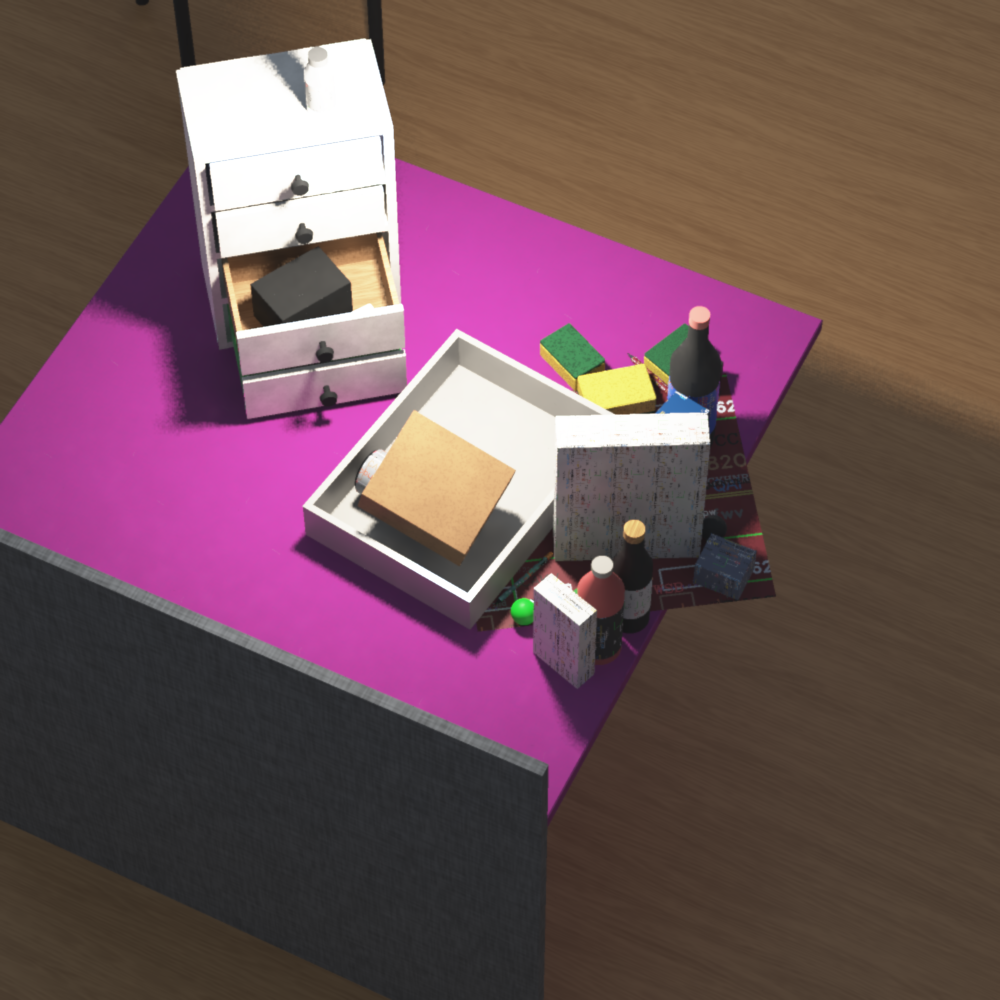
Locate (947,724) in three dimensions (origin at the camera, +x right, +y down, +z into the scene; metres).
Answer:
(0.772, 0.387, 5.219)

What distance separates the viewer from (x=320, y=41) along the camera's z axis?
612.9 cm

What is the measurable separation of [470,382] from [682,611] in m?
0.844

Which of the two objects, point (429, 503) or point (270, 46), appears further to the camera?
point (270, 46)

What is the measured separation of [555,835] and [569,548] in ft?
2.593

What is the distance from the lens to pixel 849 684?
17.274 feet

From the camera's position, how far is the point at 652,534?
4.457 m

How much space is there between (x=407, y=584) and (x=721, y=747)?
0.950m

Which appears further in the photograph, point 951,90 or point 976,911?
point 951,90

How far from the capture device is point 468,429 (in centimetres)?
464.3

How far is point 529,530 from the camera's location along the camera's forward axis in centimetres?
445.6

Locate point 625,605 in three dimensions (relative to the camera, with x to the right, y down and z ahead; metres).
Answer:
(0.182, 0.153, 4.376)

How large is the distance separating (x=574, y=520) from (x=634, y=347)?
42.6 cm

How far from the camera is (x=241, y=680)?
4280mm

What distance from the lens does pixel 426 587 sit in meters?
4.427

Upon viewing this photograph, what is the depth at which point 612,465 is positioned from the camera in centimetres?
430.9

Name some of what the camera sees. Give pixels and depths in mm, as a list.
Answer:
- bottle (320, 84): 4341 mm

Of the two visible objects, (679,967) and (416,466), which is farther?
(679,967)
